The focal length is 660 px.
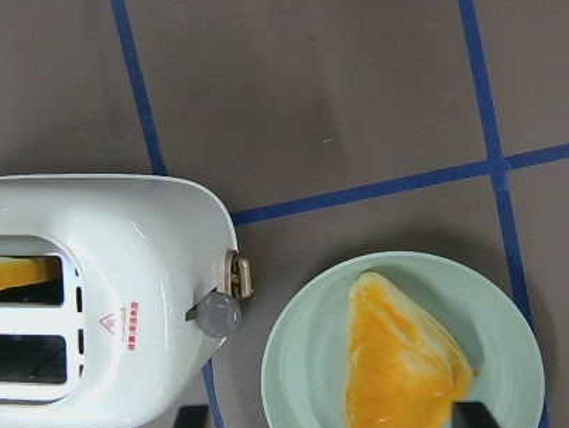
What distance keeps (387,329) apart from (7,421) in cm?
23.7

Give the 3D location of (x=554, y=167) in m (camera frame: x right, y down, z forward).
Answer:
(0.186, -0.032, 0.452)

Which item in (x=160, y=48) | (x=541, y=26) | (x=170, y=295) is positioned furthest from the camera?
(x=160, y=48)

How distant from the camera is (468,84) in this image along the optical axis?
450 millimetres

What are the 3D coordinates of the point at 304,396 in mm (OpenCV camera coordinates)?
(15, 136, 494)

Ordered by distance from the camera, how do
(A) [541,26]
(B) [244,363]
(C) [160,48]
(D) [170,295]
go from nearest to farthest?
(D) [170,295]
(A) [541,26]
(C) [160,48]
(B) [244,363]

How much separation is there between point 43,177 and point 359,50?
0.244m

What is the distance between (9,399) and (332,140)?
26.2 cm

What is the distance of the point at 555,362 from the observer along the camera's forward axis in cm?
47.4

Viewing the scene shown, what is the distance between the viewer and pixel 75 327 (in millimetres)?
336

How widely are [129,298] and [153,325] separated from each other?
1.8cm

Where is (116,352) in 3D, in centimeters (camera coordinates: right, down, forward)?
(-8.4, 6.9, 32.9)

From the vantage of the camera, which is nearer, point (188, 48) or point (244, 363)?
point (188, 48)

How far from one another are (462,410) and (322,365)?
34.7 centimetres

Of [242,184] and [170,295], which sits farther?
[242,184]

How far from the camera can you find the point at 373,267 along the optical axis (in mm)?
466

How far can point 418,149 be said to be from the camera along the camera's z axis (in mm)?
460

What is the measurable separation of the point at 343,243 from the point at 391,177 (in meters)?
0.059

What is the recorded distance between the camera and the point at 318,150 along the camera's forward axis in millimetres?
468

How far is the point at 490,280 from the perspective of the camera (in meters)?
0.470

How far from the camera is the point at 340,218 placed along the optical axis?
18.66 inches

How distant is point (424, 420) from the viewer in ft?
1.477
